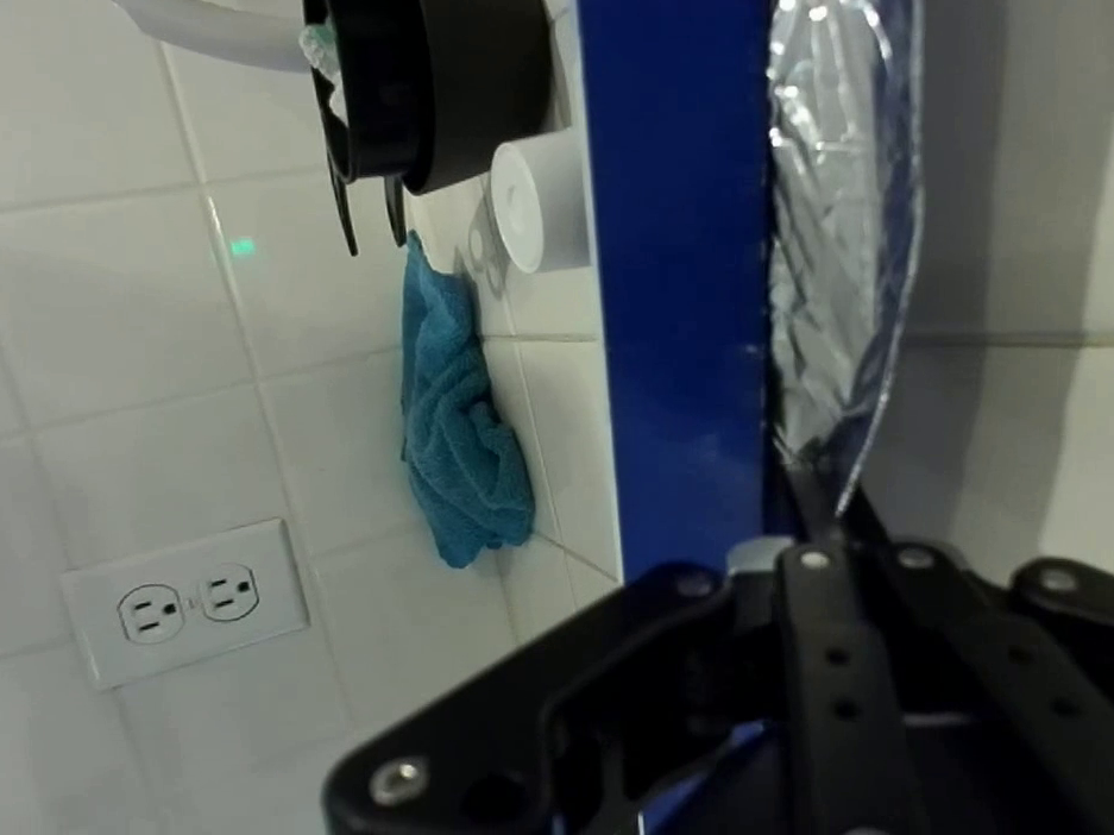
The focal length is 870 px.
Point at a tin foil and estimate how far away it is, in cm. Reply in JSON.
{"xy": [831, 215], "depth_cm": 15.1}
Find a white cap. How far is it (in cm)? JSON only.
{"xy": [539, 206], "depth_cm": 24.2}
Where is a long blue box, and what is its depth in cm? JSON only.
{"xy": [681, 277], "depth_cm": 15.8}
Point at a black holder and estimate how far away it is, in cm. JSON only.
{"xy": [479, 73], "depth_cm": 30.4}
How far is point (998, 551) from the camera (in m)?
0.19
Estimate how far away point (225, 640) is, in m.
0.52
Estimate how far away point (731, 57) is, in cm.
15.0
